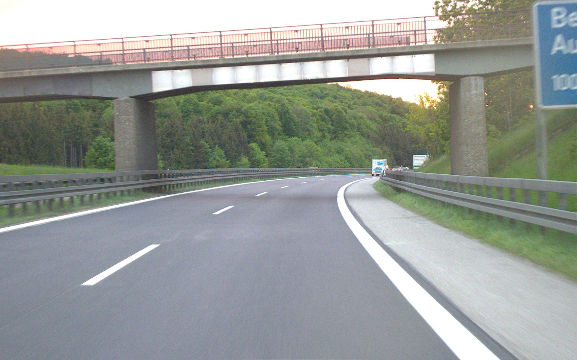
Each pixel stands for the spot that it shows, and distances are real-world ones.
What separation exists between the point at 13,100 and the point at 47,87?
14.0 ft

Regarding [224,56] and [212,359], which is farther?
[224,56]

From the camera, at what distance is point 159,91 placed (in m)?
46.6

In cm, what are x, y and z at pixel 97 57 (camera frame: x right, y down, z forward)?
(-858, -536, 4667)

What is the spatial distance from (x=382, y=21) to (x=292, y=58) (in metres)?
4.21

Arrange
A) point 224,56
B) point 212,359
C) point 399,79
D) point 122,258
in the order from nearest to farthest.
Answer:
1. point 212,359
2. point 122,258
3. point 224,56
4. point 399,79

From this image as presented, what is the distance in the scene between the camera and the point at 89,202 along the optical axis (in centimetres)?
3575

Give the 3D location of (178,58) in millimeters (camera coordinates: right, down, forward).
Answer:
(-4817, -5254, 46093)

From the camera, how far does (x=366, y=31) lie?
44.9 m

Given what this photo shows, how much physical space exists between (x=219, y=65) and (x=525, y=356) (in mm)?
38629

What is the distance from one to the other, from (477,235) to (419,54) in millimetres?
24460

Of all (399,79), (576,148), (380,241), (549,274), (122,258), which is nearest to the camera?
(549,274)

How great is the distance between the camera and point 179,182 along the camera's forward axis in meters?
51.2

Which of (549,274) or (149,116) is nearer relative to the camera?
(549,274)

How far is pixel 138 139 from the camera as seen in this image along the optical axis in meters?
46.4

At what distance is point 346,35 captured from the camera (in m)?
44.9

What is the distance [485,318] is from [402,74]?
116 feet

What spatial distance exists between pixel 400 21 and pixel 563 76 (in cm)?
2591

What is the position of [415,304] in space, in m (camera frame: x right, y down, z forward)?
(1.41, 1.39, 11.25)

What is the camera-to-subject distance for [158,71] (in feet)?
153

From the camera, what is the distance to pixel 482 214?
24991mm

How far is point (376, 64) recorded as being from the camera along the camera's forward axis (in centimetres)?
4511

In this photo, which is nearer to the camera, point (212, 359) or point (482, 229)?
point (212, 359)
